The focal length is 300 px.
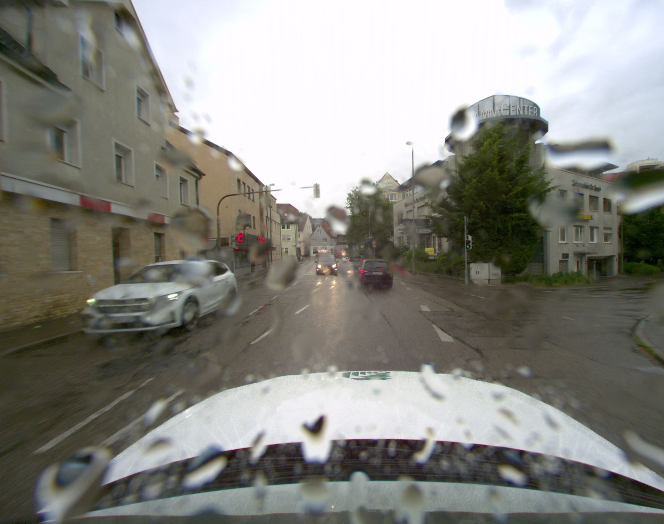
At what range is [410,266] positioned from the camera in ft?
82.5

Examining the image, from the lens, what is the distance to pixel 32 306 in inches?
328

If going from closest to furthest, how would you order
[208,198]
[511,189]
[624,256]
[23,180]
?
[23,180], [511,189], [208,198], [624,256]

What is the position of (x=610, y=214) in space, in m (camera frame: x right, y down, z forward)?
(30.50, -5.08, 29.44)

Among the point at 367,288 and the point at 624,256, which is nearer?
the point at 367,288

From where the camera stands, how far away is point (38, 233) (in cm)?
851

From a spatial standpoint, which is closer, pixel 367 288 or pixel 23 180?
pixel 23 180

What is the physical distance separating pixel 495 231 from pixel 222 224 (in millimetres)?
19989

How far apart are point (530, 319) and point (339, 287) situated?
8.90 meters

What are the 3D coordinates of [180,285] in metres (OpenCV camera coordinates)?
(-3.41, 0.52, 7.20)

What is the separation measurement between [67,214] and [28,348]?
15.9ft

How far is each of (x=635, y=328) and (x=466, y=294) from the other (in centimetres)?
615

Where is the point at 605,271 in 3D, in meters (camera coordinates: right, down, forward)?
(32.38, 1.09, 32.03)

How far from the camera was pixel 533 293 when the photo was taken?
14.7m

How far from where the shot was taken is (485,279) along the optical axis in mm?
19318

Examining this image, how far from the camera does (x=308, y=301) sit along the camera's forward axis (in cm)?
1047

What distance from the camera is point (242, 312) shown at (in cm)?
898

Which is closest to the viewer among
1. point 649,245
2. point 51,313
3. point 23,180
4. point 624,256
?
point 23,180

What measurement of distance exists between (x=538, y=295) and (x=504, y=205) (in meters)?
7.05

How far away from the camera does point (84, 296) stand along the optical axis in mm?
9847

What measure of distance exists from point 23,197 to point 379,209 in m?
43.7

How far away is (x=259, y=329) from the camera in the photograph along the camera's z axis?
21.8 feet
